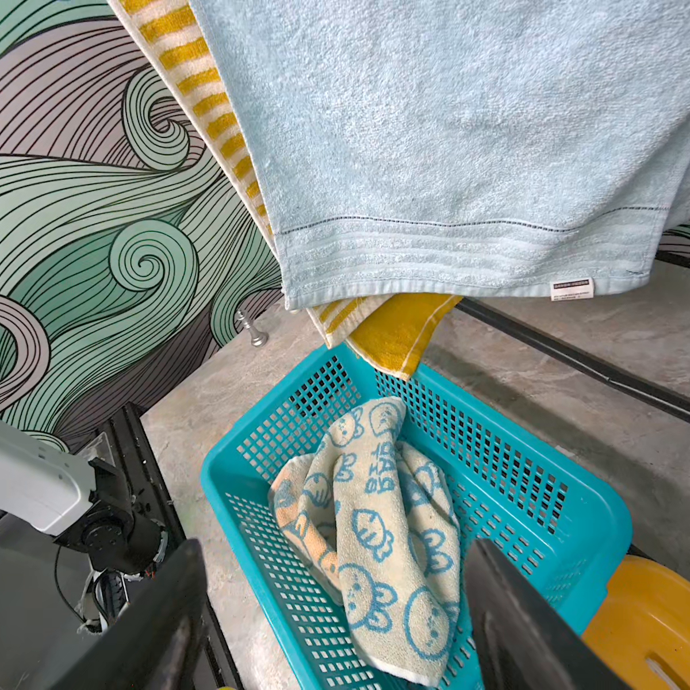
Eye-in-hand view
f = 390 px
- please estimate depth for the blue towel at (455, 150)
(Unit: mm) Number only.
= 265
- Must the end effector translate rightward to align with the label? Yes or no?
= yes
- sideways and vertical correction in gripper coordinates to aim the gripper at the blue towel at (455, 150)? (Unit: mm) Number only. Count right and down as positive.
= (84, -78)
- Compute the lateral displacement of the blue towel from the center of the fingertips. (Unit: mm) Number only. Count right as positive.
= 84
